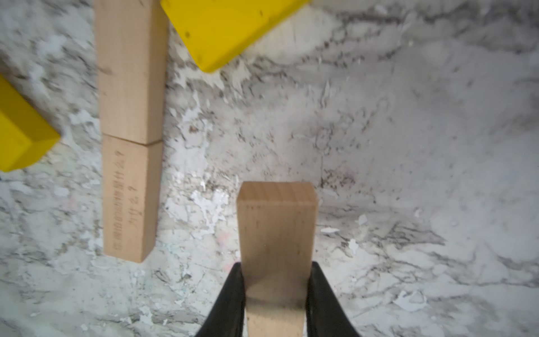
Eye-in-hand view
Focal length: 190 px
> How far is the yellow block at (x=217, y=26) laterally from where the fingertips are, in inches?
1.0 inches to the left
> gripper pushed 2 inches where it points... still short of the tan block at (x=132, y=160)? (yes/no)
No
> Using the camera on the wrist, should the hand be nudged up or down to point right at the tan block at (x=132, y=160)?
Up
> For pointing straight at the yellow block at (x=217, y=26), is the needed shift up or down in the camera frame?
Up
